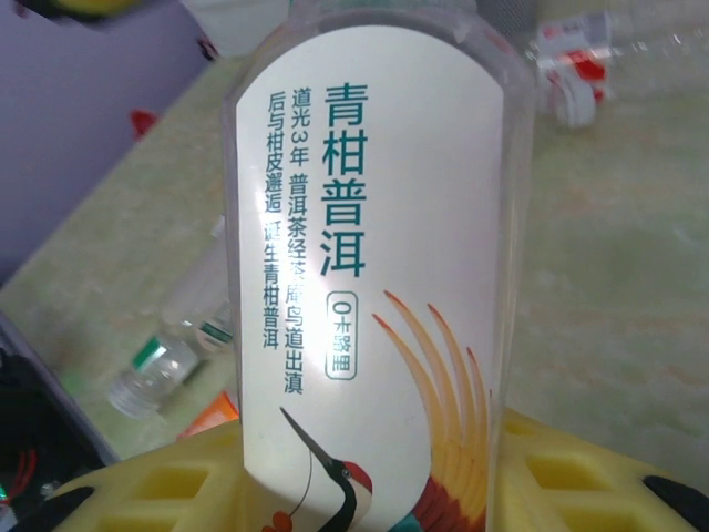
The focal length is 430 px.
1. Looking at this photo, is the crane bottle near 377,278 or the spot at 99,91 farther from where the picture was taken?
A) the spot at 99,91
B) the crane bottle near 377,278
A)
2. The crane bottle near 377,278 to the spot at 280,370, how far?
2.0 cm
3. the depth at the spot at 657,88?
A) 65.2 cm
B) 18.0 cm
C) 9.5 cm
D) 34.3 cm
D)
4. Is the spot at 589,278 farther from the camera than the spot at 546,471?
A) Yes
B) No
A)
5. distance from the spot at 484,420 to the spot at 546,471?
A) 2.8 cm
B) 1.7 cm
B)
